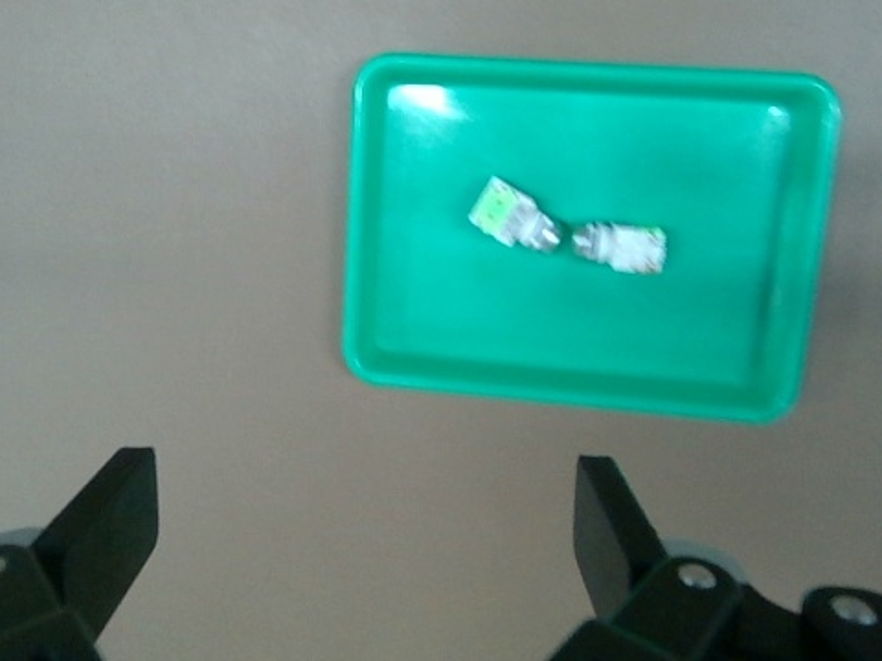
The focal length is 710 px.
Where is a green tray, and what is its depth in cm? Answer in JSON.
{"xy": [719, 156], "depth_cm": 51.6}
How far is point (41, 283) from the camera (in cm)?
60.1
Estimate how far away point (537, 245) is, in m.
0.518
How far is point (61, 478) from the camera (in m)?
0.630
